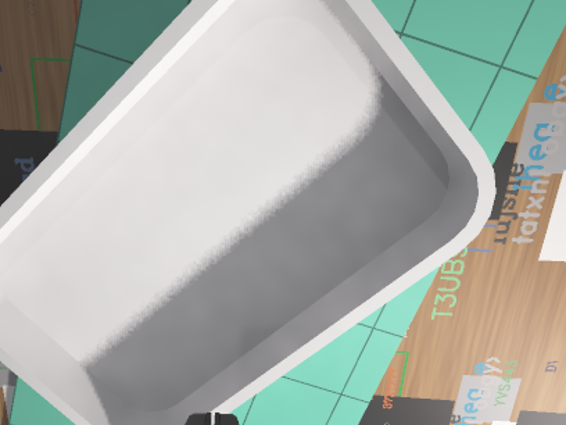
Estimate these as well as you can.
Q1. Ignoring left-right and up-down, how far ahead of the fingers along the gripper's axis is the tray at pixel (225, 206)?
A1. 12.7 cm

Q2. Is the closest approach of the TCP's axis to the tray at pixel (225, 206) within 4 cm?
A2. Yes

